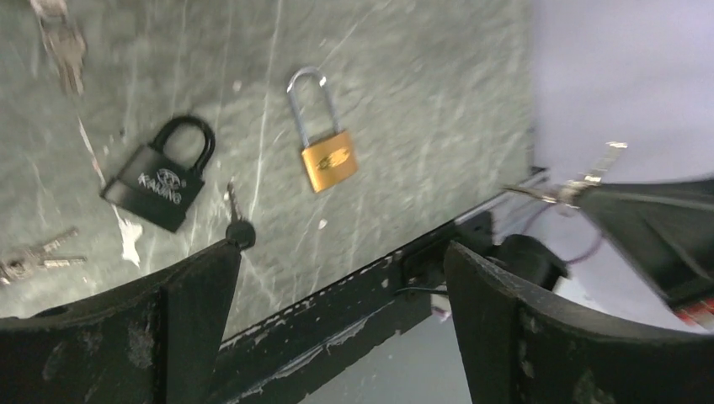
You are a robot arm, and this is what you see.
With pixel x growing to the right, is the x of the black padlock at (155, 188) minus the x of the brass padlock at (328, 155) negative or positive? negative
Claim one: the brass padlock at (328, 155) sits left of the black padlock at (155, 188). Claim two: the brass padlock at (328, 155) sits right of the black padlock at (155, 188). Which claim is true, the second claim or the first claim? the second claim
